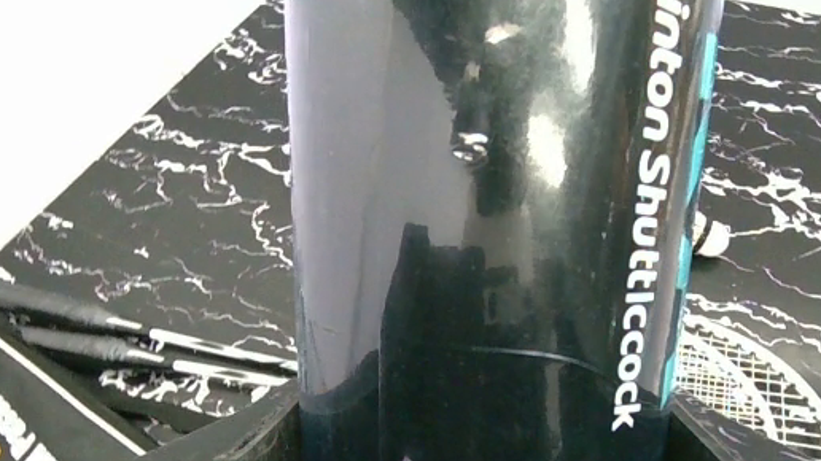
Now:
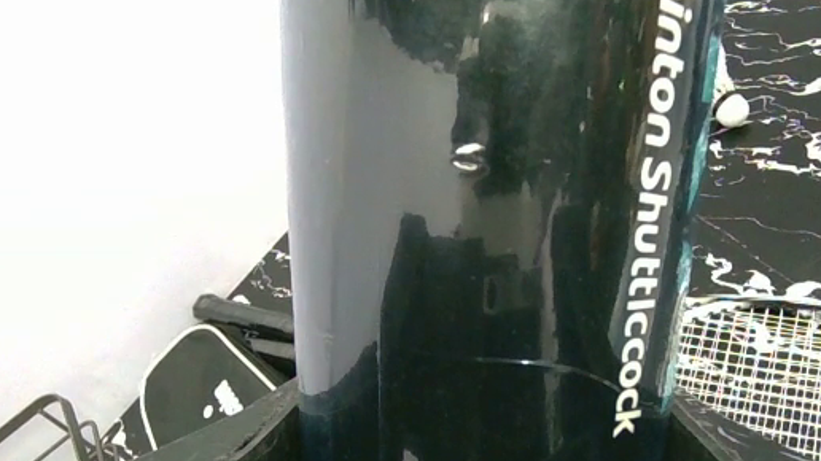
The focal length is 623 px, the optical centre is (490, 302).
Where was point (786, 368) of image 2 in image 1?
hidden
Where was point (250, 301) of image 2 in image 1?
[14, 277]
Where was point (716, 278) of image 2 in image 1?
hidden
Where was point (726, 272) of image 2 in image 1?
hidden
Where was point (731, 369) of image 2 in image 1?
hidden
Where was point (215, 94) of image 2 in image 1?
out of view
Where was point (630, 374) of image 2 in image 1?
moved
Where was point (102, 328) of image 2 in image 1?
out of view
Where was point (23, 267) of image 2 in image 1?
out of view
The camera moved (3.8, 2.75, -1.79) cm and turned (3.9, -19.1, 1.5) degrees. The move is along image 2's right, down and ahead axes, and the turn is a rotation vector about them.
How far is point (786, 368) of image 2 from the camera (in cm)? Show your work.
Same point in image 1: hidden, so can't triangulate
Estimated depth ≈ 39.2 cm
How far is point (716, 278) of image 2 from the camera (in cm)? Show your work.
Same point in image 1: hidden, so can't triangulate
Estimated depth ≈ 45.3 cm
